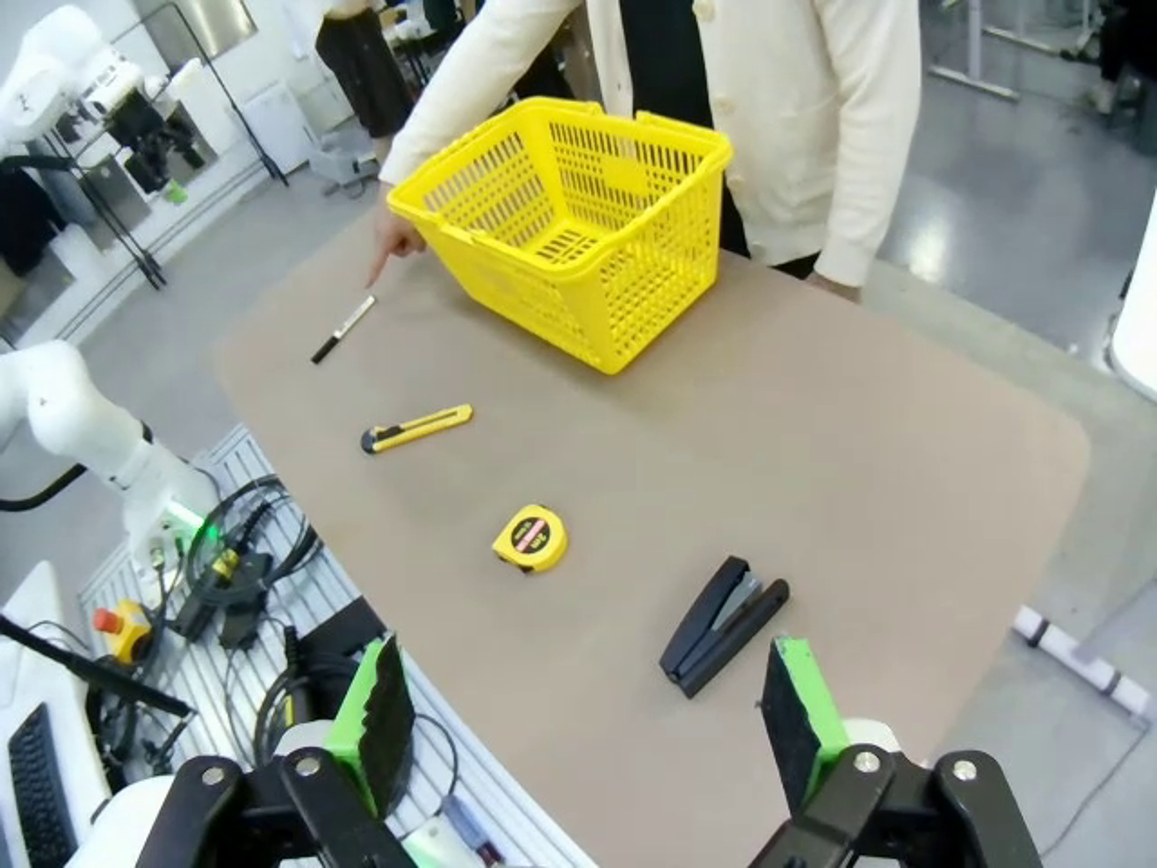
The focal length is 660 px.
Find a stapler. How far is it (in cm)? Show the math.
Position in the image: (733, 606)
Edge pixels: (696, 600), (742, 644)
Span in pixels = √((742 − 696)² + (644 − 600)²) = 64 px
Actual span ≈ 5.1 cm
Depth = focal length × actual span ÷ span in pixels = 660 × 5.1 ÷ 64 = 52.6 cm
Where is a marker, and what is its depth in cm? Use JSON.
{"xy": [344, 330], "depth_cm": 92.0}
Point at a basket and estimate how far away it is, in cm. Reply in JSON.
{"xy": [572, 216], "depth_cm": 89.4}
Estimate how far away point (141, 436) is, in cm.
85.4
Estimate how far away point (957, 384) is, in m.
0.590
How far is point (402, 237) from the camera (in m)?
0.851
